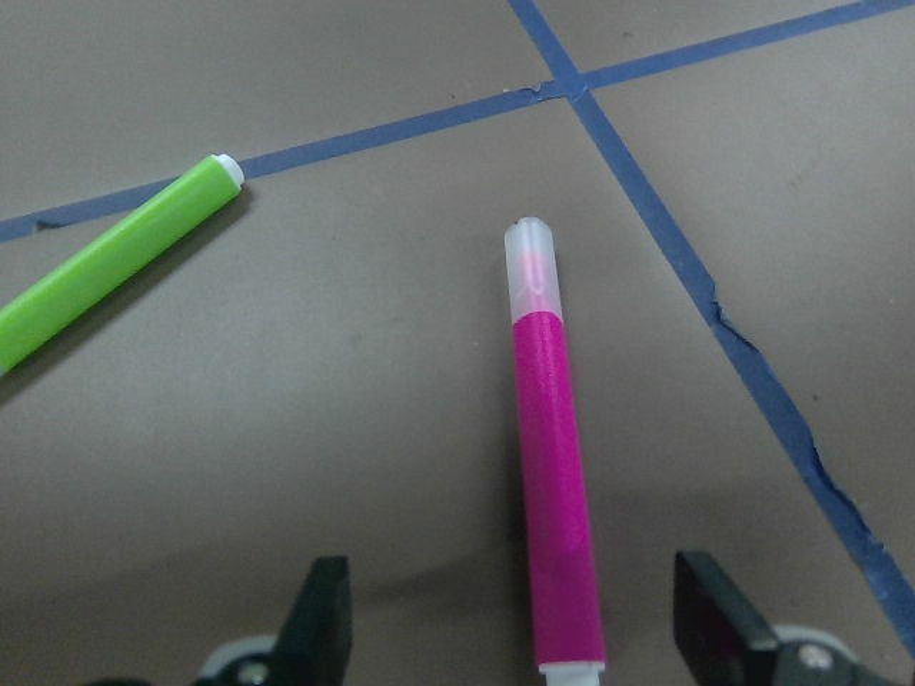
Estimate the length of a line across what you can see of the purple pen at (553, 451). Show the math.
Real span ≈ 1.6 cm
Endpoints: (521, 454), (580, 450)
Span in pixels = √((580 − 521)² + (454 − 450)²) = 59 px
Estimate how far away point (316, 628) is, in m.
0.120
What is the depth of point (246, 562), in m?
0.176
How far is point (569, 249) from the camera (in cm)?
22.2
